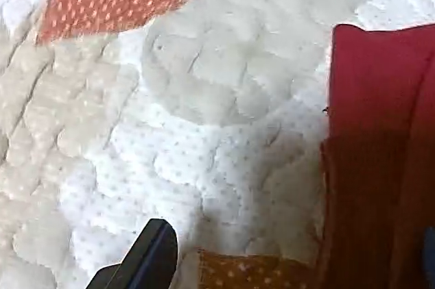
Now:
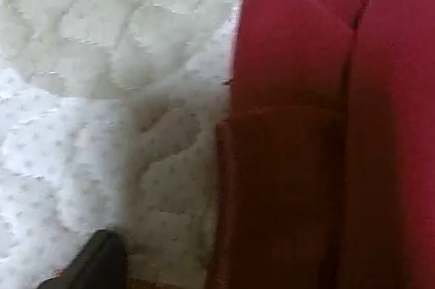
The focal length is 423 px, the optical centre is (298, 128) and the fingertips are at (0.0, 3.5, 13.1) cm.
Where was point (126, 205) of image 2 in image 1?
[255, 200]
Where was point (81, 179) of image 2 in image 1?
[219, 183]
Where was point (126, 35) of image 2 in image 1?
[246, 76]
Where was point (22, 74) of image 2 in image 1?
[167, 108]
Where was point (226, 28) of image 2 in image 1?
[321, 67]
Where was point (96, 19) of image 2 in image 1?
[220, 64]
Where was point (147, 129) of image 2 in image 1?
[267, 146]
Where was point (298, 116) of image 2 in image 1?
[380, 131]
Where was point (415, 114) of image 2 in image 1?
out of view
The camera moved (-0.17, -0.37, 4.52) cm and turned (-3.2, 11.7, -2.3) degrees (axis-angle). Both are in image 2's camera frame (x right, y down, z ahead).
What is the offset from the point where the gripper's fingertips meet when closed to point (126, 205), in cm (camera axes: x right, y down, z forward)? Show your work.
In image 1: (255, 200)
Lens distortion: too large to triangulate
Estimated depth ≈ 11.4 cm
Right of the camera ≈ -5.0 cm
Down from the camera ≈ 2.2 cm
From the fingertips = (right, down, depth) - fingertips = (-5.0, 2.2, 11.4) - (0.0, 3.5, 13.1) = (-5.0, -1.3, -1.7) cm
Between the fingers? maybe
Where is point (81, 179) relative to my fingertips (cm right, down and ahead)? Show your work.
In image 1: (219, 183)
Lens distortion: too large to triangulate
Estimated depth ≈ 11.1 cm
Right of the camera ≈ -6.3 cm
Down from the camera ≈ 1.5 cm
From the fingertips = (right, down, depth) - fingertips = (-6.3, 1.5, 11.1) - (0.0, 3.5, 13.1) = (-6.3, -2.0, -2.0) cm
Between the fingers? no
